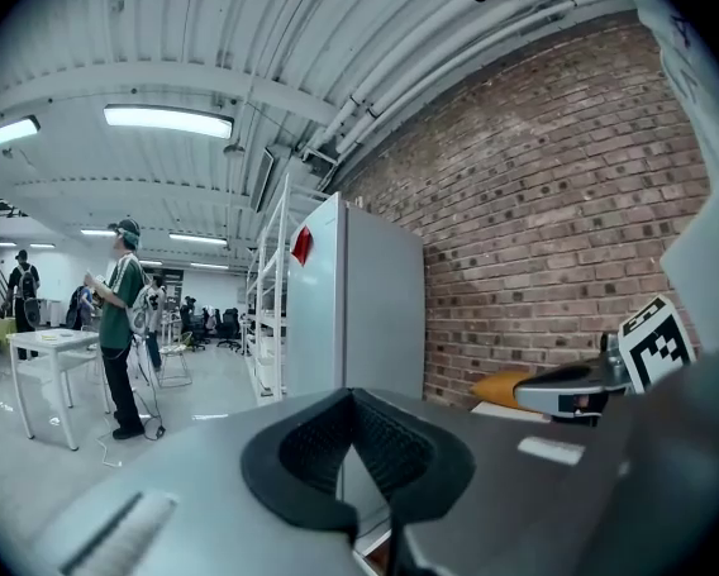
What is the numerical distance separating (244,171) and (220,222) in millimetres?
1660

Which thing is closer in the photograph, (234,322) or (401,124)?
(401,124)

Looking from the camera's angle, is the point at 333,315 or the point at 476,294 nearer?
the point at 333,315

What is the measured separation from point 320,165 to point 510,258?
187.9cm

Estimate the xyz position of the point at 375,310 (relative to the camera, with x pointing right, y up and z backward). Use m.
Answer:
(0.059, -0.085, -0.709)

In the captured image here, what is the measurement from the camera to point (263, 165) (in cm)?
173.6

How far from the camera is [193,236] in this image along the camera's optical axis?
2.938m

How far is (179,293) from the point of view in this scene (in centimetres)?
384.2

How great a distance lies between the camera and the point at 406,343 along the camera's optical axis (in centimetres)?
81.3

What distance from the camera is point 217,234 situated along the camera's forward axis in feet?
11.824

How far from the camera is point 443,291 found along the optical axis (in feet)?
3.045

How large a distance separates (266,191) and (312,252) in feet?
6.754

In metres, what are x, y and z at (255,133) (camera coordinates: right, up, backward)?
(-1.080, 1.649, -1.550)

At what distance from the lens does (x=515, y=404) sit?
1.550 feet

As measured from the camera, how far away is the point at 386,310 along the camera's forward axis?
0.747 m

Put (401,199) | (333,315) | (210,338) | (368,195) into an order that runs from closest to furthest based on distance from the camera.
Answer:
(333,315) → (401,199) → (368,195) → (210,338)

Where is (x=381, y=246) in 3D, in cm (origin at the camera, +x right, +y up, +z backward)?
(9.1, 17.2, -77.1)

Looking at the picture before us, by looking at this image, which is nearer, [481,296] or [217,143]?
[481,296]

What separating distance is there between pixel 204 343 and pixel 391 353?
5783 millimetres

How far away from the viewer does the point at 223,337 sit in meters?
4.634

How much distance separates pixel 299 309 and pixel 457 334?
74.5cm

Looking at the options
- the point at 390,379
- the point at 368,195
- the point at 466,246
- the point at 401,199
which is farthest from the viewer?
the point at 368,195

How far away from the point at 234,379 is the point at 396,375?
9.112 ft
